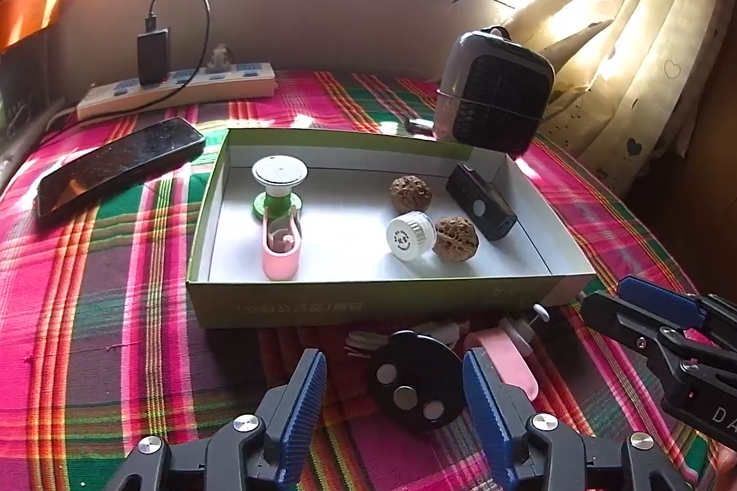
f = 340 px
Were the black phone at column 161, row 147 and the pink clip at column 281, row 241 swapped, would the camera then see the black phone at column 161, row 147 to the left or right of the pink clip at column 281, row 241?
Answer:
Right.
Going from the bottom of the image toward the top, which do you get to later: the black phone at column 161, row 147 or the white cap at column 410, row 231?
Answer:
The black phone.
If a sideways scanning beam hits the black phone at column 161, row 147 after the pink clip at column 281, row 241, is it travelling toward the left or right?
Answer:
Left.
